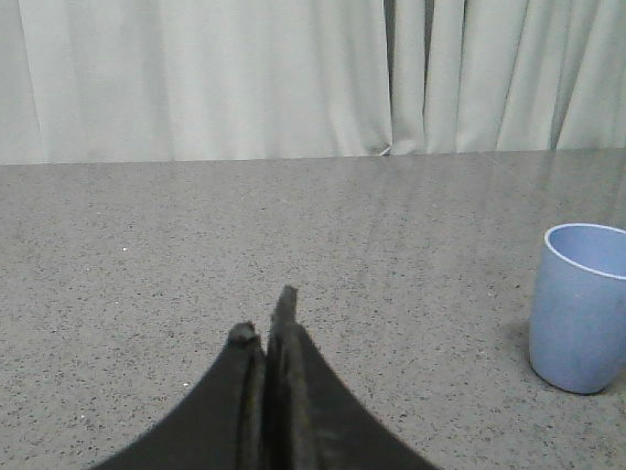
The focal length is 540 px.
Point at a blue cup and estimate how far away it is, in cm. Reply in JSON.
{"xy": [578, 313], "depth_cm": 35.8}
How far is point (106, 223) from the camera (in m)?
0.629
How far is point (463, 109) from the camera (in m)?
0.850
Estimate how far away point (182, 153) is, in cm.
82.4
